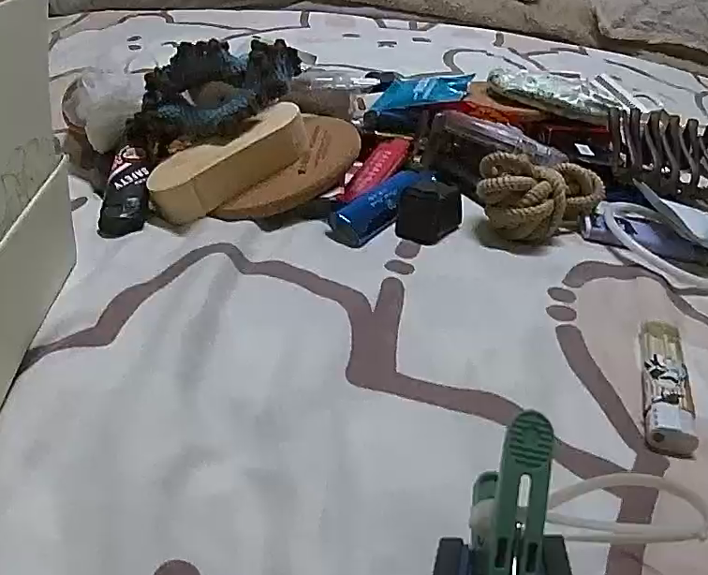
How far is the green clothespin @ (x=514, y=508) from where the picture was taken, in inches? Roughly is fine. 4 in from the camera.
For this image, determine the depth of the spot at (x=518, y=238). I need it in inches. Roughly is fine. It's 11 in away.
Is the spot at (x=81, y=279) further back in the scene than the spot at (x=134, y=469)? yes
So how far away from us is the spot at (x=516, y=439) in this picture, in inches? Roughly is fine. I'd say 4 in.
